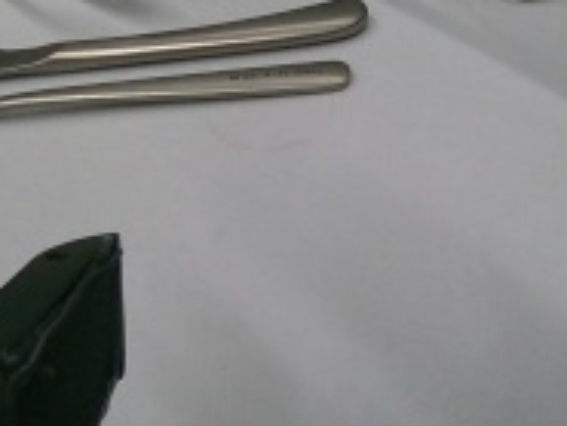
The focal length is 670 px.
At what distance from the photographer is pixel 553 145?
18.6 centimetres

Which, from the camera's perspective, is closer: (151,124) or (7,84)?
(151,124)

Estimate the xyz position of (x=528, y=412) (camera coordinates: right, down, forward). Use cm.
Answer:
(5.1, 4.1, 13.6)

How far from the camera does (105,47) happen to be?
230 millimetres

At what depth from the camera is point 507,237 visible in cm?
16.6

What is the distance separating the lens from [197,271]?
168 millimetres

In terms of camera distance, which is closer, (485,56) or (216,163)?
(216,163)

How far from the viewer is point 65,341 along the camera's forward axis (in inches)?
2.87

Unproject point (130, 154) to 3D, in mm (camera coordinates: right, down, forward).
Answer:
(-46, -17, 200)

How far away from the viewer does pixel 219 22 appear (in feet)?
0.770

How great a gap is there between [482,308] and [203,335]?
6.5cm

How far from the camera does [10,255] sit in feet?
0.584

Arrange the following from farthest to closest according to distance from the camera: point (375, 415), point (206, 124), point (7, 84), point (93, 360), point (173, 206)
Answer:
1. point (7, 84)
2. point (206, 124)
3. point (173, 206)
4. point (375, 415)
5. point (93, 360)

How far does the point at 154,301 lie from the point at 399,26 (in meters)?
0.130

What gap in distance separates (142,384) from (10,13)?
177 mm

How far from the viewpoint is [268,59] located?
0.225 meters

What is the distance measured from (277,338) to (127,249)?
0.161 feet

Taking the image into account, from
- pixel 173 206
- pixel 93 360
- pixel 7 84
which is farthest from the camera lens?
pixel 7 84

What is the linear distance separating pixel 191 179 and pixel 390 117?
62 millimetres

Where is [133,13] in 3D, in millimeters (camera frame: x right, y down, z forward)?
(-56, -75, 251)

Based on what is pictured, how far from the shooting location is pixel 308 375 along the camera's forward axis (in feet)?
0.481

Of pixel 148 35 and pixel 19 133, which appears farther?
pixel 148 35

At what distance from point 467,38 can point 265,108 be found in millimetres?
73
